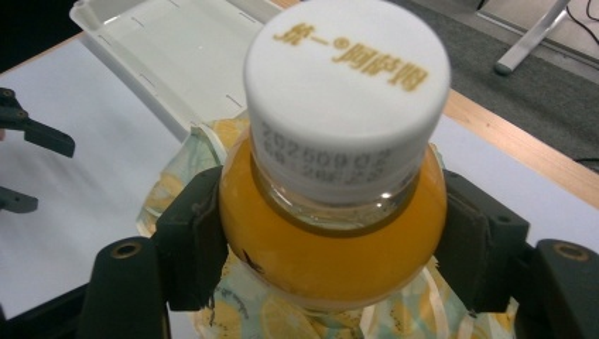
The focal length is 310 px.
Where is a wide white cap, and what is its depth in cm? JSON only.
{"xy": [348, 64], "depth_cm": 5.2}
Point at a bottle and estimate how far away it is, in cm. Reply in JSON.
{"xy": [334, 204], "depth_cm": 6.1}
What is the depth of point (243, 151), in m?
0.081
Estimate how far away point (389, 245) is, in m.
0.070
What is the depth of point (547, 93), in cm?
120.7
